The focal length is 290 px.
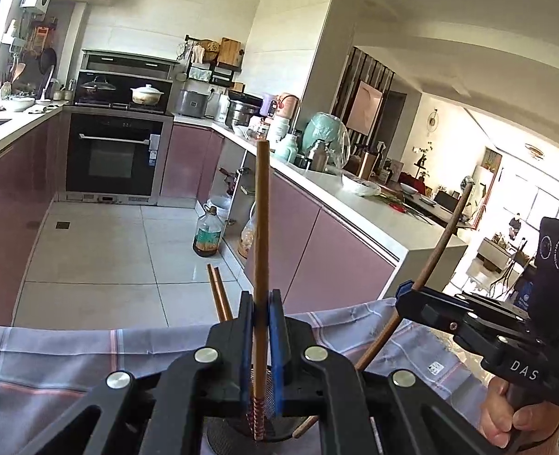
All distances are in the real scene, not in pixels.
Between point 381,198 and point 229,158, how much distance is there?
3.802 ft

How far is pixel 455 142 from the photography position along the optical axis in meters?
4.653

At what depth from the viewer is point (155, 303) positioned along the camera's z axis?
1.373 metres

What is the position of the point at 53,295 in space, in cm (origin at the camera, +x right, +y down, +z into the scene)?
(-115.4, 35.7, 109.1)

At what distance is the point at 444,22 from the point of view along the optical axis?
5.740 ft

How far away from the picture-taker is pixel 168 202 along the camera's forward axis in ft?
7.886

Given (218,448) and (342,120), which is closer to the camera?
(218,448)

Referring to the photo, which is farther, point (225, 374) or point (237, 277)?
point (237, 277)

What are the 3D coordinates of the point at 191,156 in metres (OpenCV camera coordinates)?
(-0.746, -0.605, 2.291)

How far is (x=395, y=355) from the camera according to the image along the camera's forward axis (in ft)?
1.567

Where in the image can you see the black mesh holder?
[240,441]

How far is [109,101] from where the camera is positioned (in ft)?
6.143

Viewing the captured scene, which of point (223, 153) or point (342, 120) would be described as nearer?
point (223, 153)

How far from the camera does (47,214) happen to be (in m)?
1.616

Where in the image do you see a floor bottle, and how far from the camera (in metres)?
(206, 237), 1.862 metres

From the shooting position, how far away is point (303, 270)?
1229mm

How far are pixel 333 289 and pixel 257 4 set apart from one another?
2894 millimetres

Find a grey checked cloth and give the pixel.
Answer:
[25, 372]

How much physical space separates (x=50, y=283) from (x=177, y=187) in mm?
1435

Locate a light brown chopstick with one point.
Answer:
(262, 223)

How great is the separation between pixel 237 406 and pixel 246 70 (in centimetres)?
293.2
